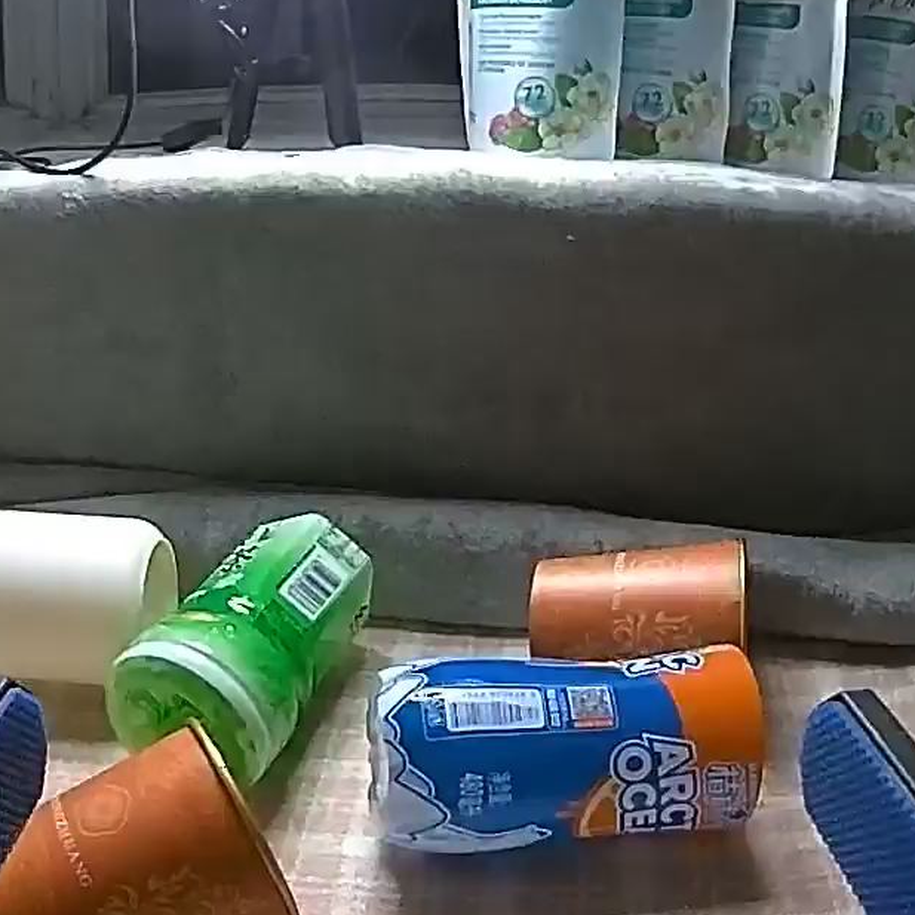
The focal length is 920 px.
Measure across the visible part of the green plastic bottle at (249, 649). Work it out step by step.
Physical span ≈ 5.8 cm
Endpoints: (184, 599), (311, 697)
Span in pixels = √((311 - 184)² + (697 - 599)²) = 160 px
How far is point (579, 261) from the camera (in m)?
0.388
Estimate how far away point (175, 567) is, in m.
0.389
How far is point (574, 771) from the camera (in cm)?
26.1
